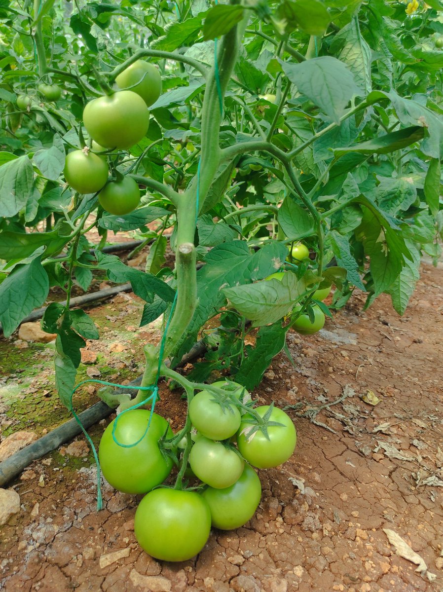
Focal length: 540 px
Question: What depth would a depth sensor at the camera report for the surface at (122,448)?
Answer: ~47.1 centimeters.

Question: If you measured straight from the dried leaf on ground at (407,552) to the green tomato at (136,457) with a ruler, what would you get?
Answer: ~26.2 centimeters.

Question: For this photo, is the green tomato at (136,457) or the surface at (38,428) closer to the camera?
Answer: The green tomato at (136,457).

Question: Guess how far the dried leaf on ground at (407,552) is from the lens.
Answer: ~49.5 centimeters.

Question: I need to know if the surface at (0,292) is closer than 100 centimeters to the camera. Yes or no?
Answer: Yes.

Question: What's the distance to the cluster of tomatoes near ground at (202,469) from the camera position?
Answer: ~44.7 centimeters.

